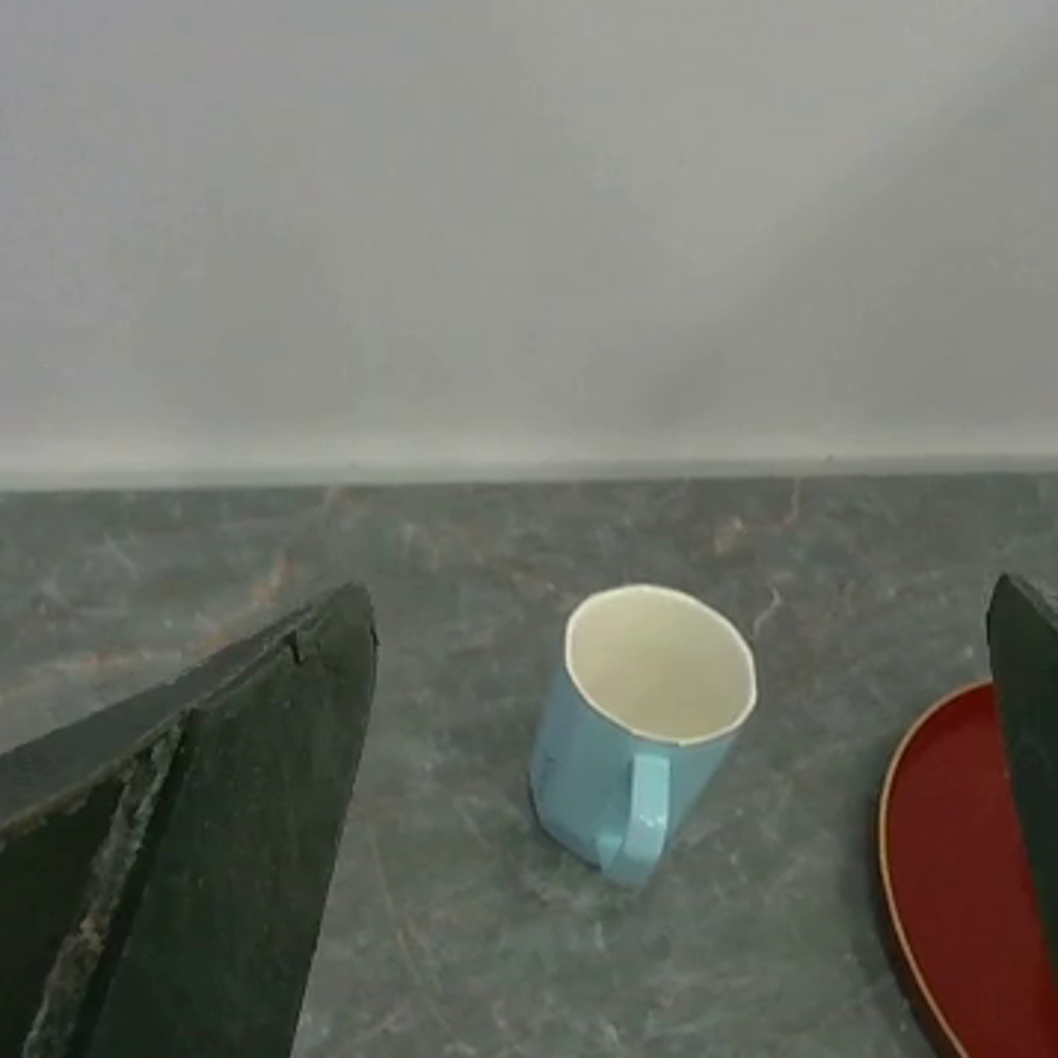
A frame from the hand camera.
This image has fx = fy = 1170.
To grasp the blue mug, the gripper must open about 3.0 inches.
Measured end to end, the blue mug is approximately 4.7 inches.
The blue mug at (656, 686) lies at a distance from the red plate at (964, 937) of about 7.5 inches.
